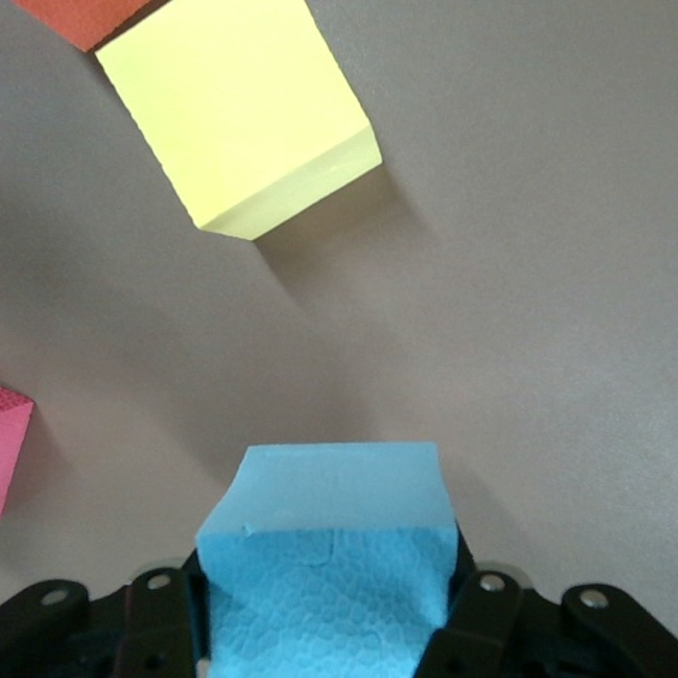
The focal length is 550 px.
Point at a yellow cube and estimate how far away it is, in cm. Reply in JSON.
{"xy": [235, 106], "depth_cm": 16.0}
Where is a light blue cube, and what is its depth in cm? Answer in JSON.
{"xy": [328, 543], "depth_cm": 11.6}
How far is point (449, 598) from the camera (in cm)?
12.0
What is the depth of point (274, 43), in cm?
15.6
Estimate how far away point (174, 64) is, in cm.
16.0
